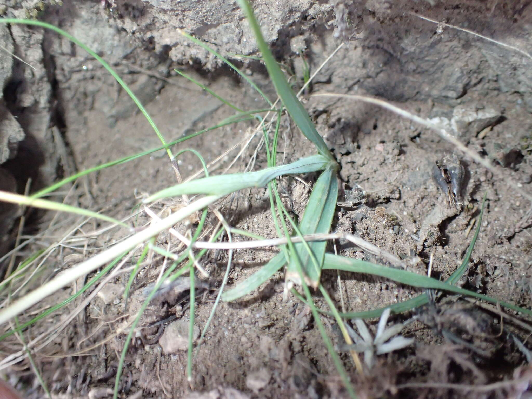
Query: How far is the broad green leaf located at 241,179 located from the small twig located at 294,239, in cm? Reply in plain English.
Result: distance from the broad green leaf located at 241,179 to the small twig located at 294,239 is roughly 2.3 centimetres
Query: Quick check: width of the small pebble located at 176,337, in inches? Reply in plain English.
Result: The small pebble located at 176,337 measures 0.4 inches across.
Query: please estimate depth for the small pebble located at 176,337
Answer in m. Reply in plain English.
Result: The small pebble located at 176,337 lies at roughly 0.116 metres from the camera.
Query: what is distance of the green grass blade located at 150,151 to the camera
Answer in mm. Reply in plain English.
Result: Looking through the camera, the green grass blade located at 150,151 is about 115 millimetres away.
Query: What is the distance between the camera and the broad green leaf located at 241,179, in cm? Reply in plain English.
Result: Measured from the camera, the broad green leaf located at 241,179 is 10.4 centimetres away.
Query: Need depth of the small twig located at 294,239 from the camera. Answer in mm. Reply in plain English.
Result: From where the picture was taken, the small twig located at 294,239 is about 108 millimetres away.
